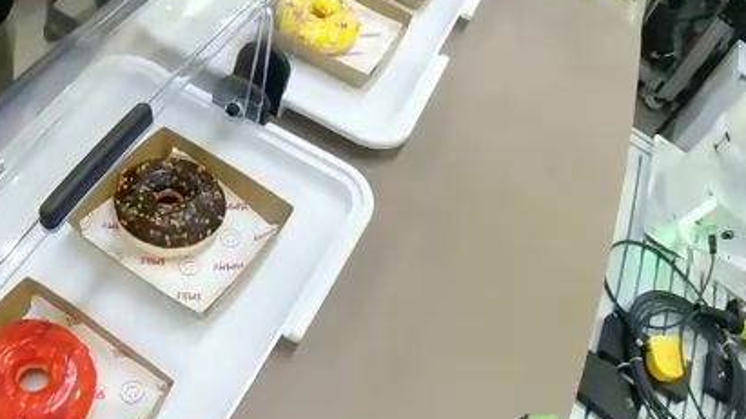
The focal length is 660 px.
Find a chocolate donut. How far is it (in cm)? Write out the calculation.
Pixel: (169, 202)
Edges: (116, 215), (221, 194)
Span in the image = √((221 − 116)² + (215 − 194)²) = 107 px
Real span ≈ 8.8 cm
Depth = focal length × real span / span in the image = 660 × 8.8 / 107 = 54.3 cm
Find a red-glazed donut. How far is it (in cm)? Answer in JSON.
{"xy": [46, 416], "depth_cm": 42.2}
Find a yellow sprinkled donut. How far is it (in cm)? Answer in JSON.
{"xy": [314, 17], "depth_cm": 68.1}
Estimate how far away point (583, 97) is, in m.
0.77
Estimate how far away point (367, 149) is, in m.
0.65
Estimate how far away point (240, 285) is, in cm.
53.7
